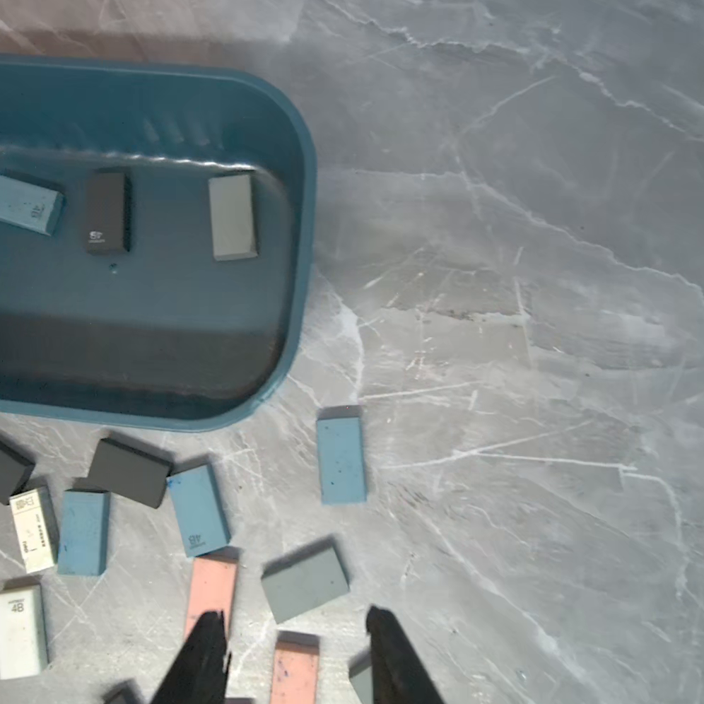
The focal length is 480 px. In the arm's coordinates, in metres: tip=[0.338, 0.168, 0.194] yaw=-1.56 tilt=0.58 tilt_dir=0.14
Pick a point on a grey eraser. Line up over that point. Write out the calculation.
Grey eraser: at (232, 218)
Going straight down, the gripper lands at: (325, 500)
Offset right in the picture: about -0.053 m
Offset up in the picture: about 0.151 m
Picture right, in the arm's axes = (cos(yaw), sin(yaw)) = (cos(-1.56), sin(-1.56)) = (0.011, -1.000)
Picture up, in the arm's axes = (-sin(yaw), cos(yaw)) = (1.000, 0.011)
Move = offset right * picture right + offset up * picture up = -0.053 * (0.011, -1.000) + 0.151 * (1.000, 0.011) = (0.150, 0.055) m
Goal = tip + move = (0.338, 0.168) + (0.150, 0.055) = (0.488, 0.223) m
Distance to move = sqrt(0.150^2 + 0.055^2) = 0.160 m
Lined up already (within 0.02 m)? 0.160 >= 0.02, so no
